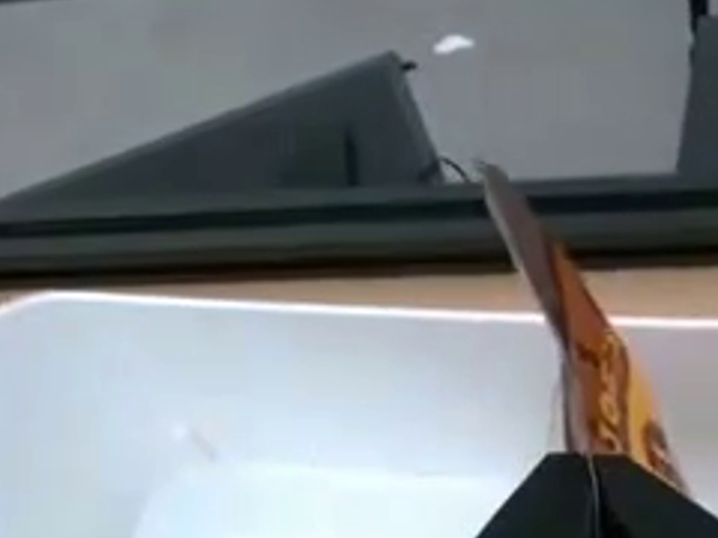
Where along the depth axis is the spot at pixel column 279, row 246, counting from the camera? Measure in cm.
~29.0 cm.
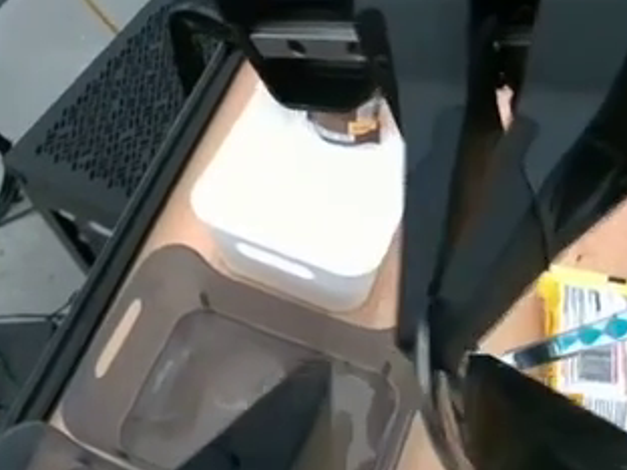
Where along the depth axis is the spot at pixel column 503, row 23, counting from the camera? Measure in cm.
~15.7 cm.
